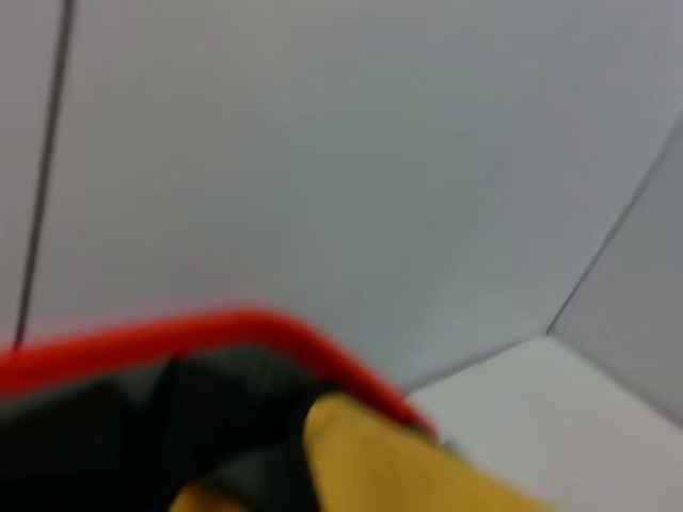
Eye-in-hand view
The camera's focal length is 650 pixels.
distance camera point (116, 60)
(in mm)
Point (116, 60) sits about 262 mm away.
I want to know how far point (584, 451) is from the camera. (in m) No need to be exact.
Around 0.76 m.
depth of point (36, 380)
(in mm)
Approximately 325 mm.
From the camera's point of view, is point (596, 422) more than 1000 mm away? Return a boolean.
False
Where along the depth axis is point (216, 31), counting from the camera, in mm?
Roughly 285 mm from the viewpoint.
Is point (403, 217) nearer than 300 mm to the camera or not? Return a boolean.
False
